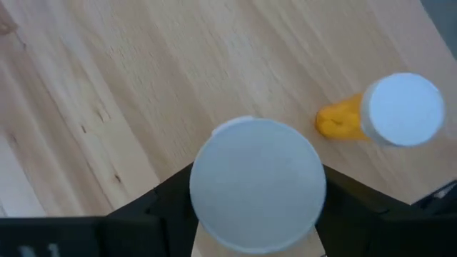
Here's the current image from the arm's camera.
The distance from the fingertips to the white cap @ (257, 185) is 3.5 centimeters.
